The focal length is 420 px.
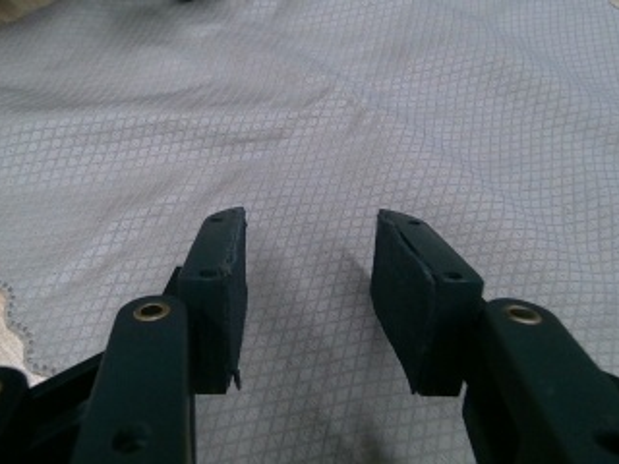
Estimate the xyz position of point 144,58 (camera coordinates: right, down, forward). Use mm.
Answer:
(-62, -65, 152)

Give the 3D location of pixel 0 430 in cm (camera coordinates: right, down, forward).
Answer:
(-3.8, 2.4, 4.8)

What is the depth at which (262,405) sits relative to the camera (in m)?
0.097

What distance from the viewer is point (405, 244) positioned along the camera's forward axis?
85 mm

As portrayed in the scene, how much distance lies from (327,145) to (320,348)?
64 mm

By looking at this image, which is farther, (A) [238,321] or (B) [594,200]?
(B) [594,200]

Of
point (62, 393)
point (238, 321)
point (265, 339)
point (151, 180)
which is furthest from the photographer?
point (151, 180)

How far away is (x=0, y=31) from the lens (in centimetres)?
15.4

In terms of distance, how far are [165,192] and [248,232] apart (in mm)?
29

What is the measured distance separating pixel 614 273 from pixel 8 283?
16.5cm

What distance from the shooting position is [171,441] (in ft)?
0.150

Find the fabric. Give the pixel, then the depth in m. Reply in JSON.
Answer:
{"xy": [300, 116], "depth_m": 0.140}

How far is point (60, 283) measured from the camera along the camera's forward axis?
107mm

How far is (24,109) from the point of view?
13.6 cm

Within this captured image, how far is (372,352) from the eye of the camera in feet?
0.346

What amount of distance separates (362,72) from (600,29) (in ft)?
0.332

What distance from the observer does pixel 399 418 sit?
0.098 metres

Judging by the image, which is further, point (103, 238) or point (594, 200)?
point (594, 200)
